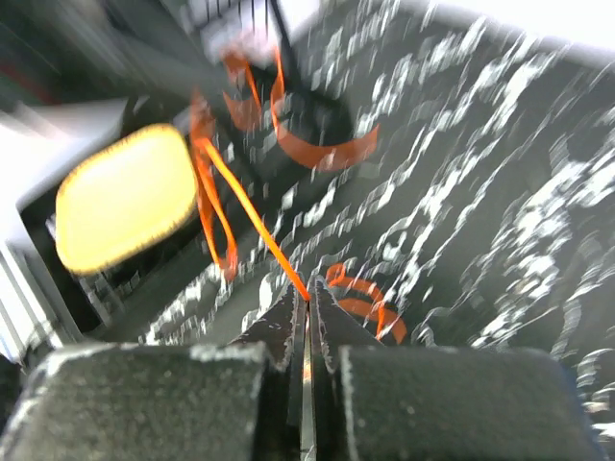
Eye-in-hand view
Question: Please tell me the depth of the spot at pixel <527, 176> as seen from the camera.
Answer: About 43.6 cm from the camera.

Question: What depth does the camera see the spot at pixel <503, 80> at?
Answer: Roughly 51.2 cm.

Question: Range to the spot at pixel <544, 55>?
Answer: Around 51.7 cm.

